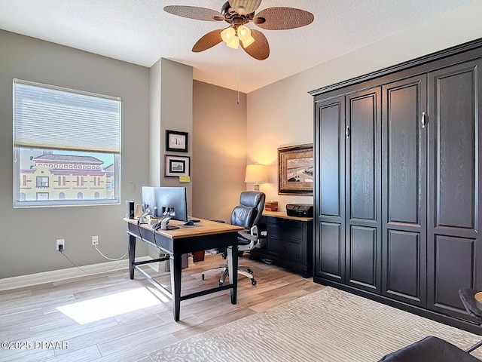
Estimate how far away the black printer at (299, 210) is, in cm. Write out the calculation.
Endpoints: (286, 210), (313, 210)
Actual size: about 36.3 cm
Size in the image = 313 - 286 = 27 px
Focal length: about 280 px
Depth = focal length * actual size / size in the image = 280 * 36.3 / 27 = 376.4 cm
